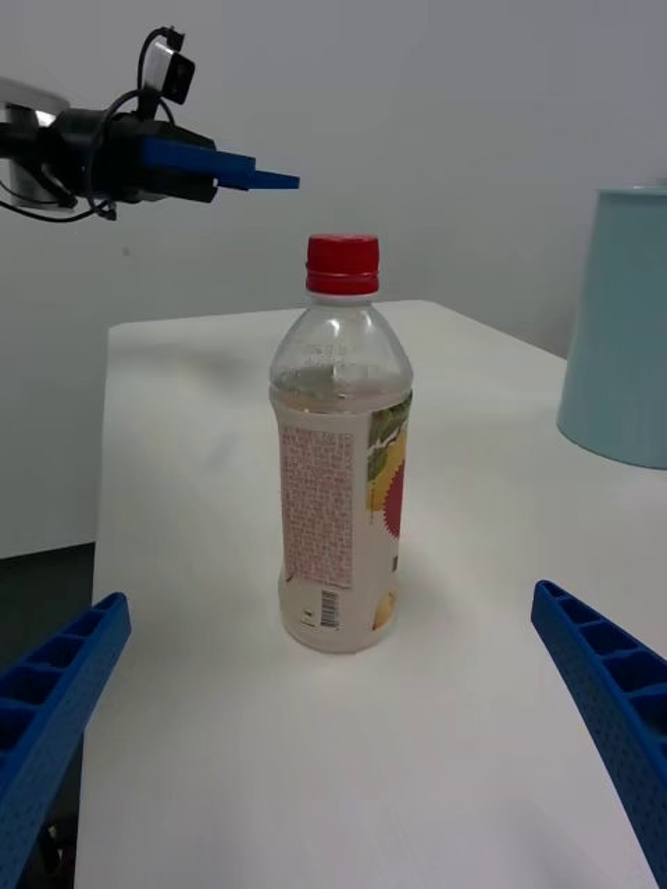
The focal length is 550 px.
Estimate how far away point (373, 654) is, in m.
0.292
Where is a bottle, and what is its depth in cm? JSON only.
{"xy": [341, 393], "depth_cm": 22.8}
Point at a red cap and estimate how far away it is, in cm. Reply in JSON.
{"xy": [330, 264], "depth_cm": 22.3}
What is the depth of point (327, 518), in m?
0.255
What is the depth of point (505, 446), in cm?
51.5
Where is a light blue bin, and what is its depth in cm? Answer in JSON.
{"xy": [614, 391], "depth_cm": 47.1}
